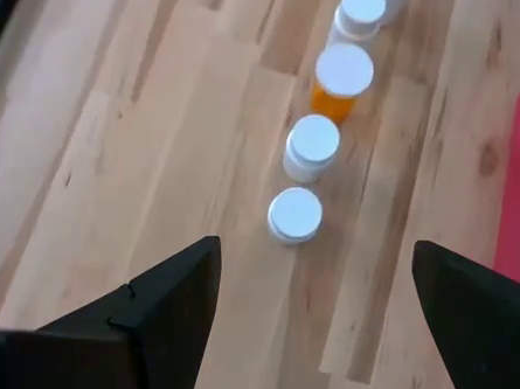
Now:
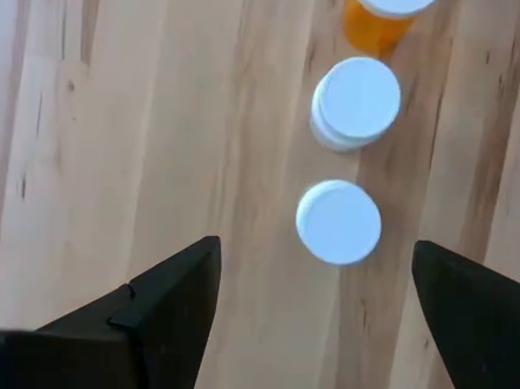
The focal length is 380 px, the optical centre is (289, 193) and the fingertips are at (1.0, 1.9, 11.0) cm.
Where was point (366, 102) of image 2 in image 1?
[320, 140]
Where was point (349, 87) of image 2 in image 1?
[311, 130]
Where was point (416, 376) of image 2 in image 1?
[343, 354]
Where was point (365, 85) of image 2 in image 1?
[321, 129]
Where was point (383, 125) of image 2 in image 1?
[332, 152]
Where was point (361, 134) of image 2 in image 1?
[316, 159]
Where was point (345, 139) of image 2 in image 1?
[305, 162]
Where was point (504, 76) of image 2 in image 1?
[412, 145]
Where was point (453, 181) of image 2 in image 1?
[377, 211]
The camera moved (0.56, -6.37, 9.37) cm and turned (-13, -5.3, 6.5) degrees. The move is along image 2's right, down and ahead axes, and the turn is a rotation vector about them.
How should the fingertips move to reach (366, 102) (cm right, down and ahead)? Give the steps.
Same point in image 1: (320, 140)
Lens distortion: small
Corrected for the turn = (320, 140) rotated by (13, 5.3, -6.5) degrees = (347, 41)
Disparity in y = 41 − 102 = -61 px
Pixels from centre = 41 − 193 = -152 px
Depth = (focal length × move down − pixels from centre × move ahead) / disparity = (380 × (-6.37) − (-152) × 9.37) / (-61) = (-2420.6 − (-1424.24)) / (-61) = -996.36 / (-61) = 16.3 cm
Right of the camera = (x − centre x) × depth / focal length = (366 − 289) × 16.3 / 380 = 3.3 cm
Down from the camera = (y − centre y) × depth / focal length = (102 − 193) × 16.3 / 380 = -3.9 cm
Offset = (right, down, depth) − fingertips = (3.3, -3.9, 16.3) − (1.0, 1.9, 11.0) = (2.3, -5.8, 5.3) cm
Is that point where the fingertips would close? no
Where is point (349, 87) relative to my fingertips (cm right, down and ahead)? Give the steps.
Same point in image 1: (311, 130)
Lens distortion: small
Corrected for the turn = (311, 130) rotated by (13, 5.3, -6.5) degrees = (336, 31)
Disparity in y = 31 − 87 = -56 px
Pixels from centre = 31 − 193 = -162 px
Depth = (focal length × move down − pixels from centre × move ahead) / disparity = (380 × (-6.37) − (-162) × 9.37) / (-56) = (-2420.6 − (-1517.94)) / (-56) = -902.66 / (-56) = 16.1 cm
Right of the camera = (x − centre x) × depth / focal length = (349 − 289) × 16.1 / 380 = 2.5 cm
Down from the camera = (y − centre y) × depth / focal length = (87 − 193) × 16.1 / 380 = -4.5 cm
Offset = (right, down, depth) − fingertips = (2.5, -4.5, 16.1) − (1.0, 1.9, 11.0) = (1.5, -6.4, 5.1) cm
Is that point where the fingertips would close? no
